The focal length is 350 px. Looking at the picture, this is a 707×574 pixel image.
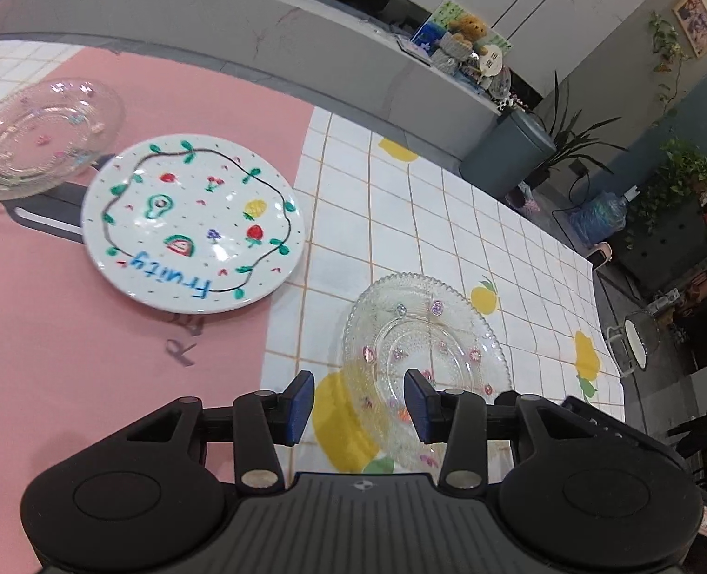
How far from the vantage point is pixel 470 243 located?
0.352 metres

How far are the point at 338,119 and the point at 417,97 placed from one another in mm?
1089

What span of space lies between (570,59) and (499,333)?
5.644ft

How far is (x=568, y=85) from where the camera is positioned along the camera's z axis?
1.297 meters

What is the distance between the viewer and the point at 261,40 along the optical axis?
993 millimetres

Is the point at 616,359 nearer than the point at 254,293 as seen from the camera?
No

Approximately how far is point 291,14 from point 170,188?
45.17 inches

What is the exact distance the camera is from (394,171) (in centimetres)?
34.7

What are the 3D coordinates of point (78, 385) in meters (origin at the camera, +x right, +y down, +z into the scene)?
(-0.135, 0.046, 0.124)

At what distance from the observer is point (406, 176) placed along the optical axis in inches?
13.94

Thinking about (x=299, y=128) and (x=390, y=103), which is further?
(x=390, y=103)

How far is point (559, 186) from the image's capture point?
6.256 ft

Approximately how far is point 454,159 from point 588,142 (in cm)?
76.6

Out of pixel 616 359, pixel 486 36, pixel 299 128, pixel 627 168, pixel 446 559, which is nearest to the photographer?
pixel 446 559

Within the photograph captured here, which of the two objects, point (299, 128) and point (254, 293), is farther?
point (299, 128)

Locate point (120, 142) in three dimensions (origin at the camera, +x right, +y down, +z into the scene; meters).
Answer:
(-0.175, -0.109, 0.200)

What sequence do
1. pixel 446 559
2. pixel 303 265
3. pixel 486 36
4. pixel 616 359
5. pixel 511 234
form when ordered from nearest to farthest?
pixel 446 559 < pixel 303 265 < pixel 511 234 < pixel 486 36 < pixel 616 359

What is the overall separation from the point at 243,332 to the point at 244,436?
0.384 ft

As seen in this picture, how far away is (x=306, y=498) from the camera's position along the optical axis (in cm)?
5.4

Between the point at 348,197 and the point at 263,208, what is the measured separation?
85 millimetres

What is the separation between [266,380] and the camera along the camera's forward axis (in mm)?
178

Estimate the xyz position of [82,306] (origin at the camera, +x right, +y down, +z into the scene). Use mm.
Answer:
(-144, 9, 142)

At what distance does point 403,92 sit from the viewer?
1210mm
